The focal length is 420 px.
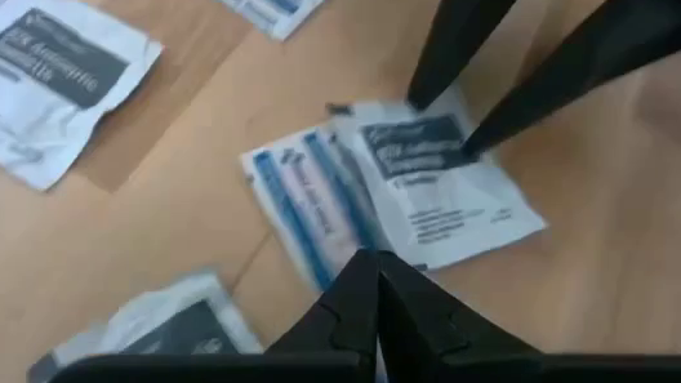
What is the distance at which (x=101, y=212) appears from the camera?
0.377ft

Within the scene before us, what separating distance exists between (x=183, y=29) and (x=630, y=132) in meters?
0.159

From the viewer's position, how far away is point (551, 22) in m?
0.162

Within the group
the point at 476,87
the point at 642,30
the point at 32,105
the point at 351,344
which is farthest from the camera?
the point at 476,87

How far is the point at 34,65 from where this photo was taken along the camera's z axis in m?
0.125

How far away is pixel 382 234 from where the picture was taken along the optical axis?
12.4 centimetres

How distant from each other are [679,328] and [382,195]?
0.098 metres

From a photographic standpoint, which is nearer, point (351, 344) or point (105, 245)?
point (351, 344)

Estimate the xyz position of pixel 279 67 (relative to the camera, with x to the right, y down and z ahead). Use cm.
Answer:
(-2.0, -4.1, 13.9)

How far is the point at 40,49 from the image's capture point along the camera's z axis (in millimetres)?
127

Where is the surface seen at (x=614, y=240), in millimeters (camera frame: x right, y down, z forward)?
(87, 16, 133)

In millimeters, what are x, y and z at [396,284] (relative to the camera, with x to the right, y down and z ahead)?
(11, 19, 84)

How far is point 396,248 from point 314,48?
7.3 cm

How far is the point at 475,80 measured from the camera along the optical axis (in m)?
0.148

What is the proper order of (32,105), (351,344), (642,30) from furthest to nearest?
1. (32,105)
2. (642,30)
3. (351,344)

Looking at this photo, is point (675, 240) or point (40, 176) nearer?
point (40, 176)

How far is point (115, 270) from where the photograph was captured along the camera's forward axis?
110mm

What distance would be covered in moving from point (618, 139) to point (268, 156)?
0.121 metres

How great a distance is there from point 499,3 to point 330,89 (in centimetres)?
5.8

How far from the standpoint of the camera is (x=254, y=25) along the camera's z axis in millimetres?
144

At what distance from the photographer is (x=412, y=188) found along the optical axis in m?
0.130

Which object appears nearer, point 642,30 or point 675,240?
point 642,30

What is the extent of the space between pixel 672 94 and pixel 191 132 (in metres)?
0.174
